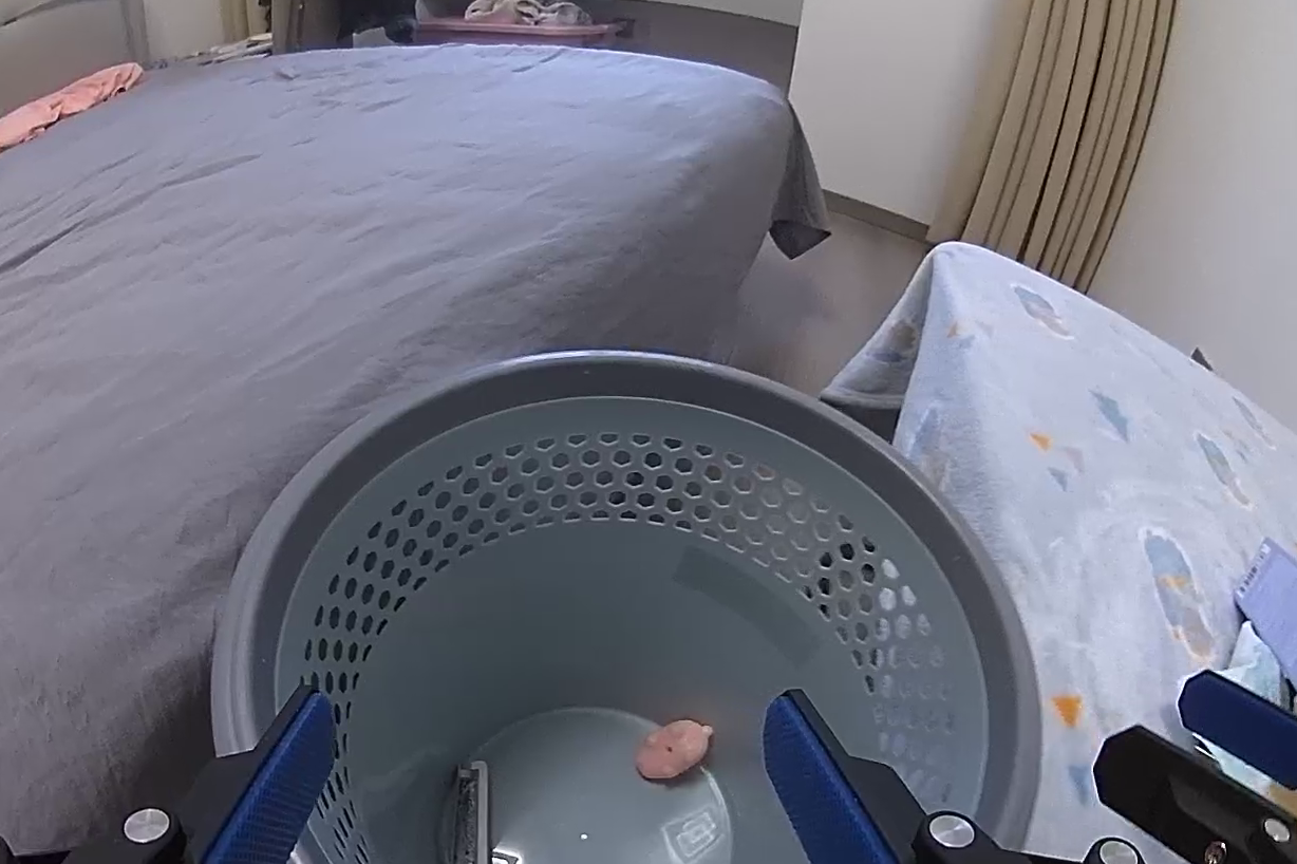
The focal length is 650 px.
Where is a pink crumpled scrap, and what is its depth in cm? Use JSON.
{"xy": [673, 750], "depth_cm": 38.3}
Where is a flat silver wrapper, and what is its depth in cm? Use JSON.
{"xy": [472, 827], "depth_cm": 36.9}
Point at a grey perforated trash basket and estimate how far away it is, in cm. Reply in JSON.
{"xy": [615, 410], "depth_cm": 27.9}
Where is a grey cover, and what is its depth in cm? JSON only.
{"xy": [182, 294], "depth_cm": 28.4}
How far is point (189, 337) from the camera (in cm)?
25.9
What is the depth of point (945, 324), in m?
0.399
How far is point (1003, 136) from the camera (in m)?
1.200
